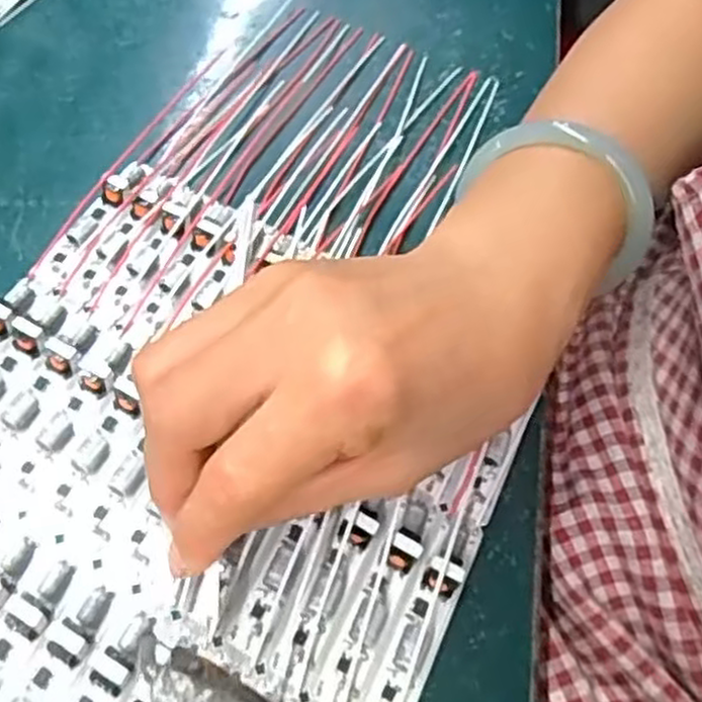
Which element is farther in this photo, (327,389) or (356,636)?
(356,636)

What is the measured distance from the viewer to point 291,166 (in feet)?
1.11

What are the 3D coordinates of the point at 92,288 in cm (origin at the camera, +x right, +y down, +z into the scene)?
(-10.2, -2.5, 28.8)

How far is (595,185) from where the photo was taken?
265 mm

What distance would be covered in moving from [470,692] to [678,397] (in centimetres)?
14.7

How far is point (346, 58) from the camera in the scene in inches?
15.03

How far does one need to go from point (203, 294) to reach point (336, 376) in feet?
0.41

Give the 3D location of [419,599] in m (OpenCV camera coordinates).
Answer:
(0.020, 0.078, 0.257)

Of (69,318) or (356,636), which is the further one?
(69,318)

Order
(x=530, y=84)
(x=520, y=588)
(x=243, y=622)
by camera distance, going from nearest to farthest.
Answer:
1. (x=243, y=622)
2. (x=520, y=588)
3. (x=530, y=84)

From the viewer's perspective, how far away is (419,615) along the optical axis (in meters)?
0.26

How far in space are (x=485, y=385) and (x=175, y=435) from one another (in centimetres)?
8.5

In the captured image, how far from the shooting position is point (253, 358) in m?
0.20

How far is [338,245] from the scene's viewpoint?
32.0 centimetres

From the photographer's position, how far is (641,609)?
32.8 cm

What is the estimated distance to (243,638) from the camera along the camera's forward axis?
24.1cm

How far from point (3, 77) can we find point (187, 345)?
0.701ft

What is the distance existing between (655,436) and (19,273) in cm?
26.6

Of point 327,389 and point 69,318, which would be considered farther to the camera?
point 69,318

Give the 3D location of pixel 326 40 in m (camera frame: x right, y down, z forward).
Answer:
(-0.013, -0.161, 0.386)

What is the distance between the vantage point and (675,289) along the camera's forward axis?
355 millimetres

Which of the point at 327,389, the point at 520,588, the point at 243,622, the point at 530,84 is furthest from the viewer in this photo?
the point at 530,84
